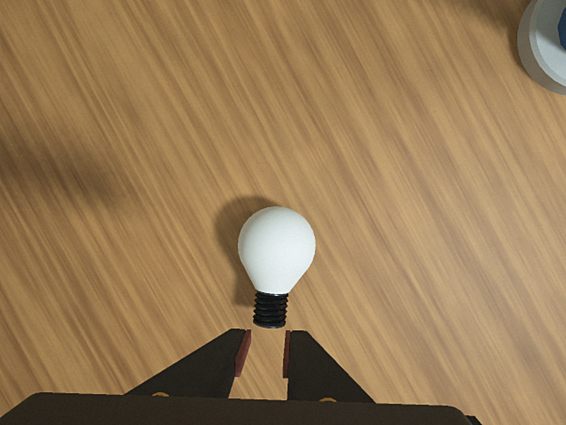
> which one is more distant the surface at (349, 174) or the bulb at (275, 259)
The surface at (349, 174)
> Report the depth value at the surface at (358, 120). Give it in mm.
338mm
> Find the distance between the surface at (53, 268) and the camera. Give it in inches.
13.8in
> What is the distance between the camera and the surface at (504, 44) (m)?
0.333m
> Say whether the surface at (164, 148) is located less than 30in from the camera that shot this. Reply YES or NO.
YES
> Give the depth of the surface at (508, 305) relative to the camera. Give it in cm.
34.3cm
